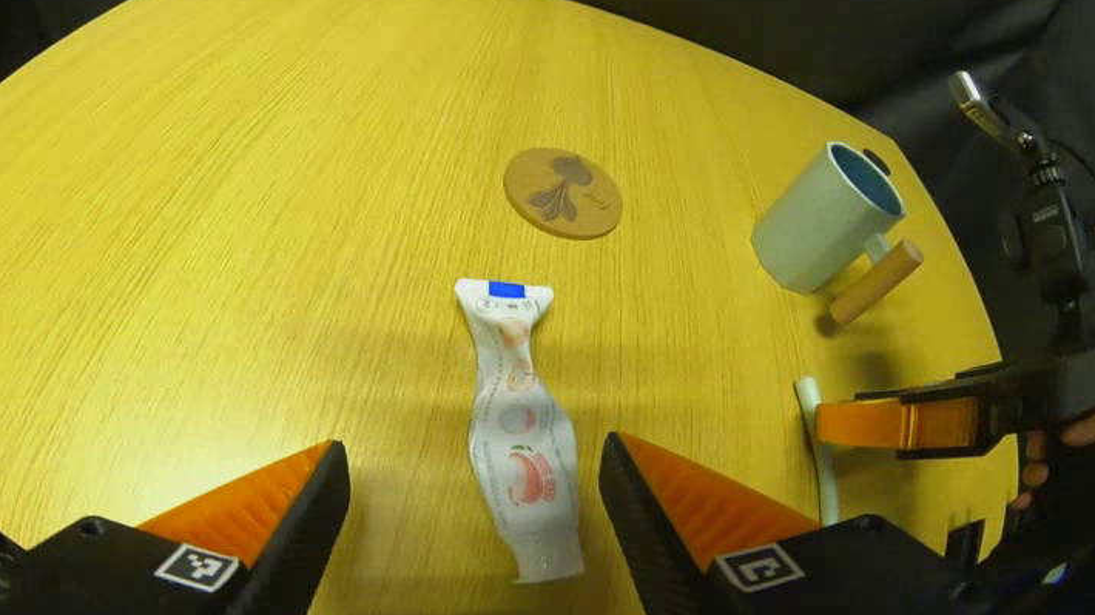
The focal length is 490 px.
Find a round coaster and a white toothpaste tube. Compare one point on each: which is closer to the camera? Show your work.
Round coaster: pixel (565, 194), depth ≈ 29.9 cm
White toothpaste tube: pixel (517, 441), depth ≈ 18.0 cm
Depths: 18.0 < 29.9
Closer: white toothpaste tube
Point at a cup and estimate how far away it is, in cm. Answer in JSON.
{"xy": [832, 215], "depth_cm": 24.4}
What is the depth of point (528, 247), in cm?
27.0
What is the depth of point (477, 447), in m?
0.18
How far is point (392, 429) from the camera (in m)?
0.19
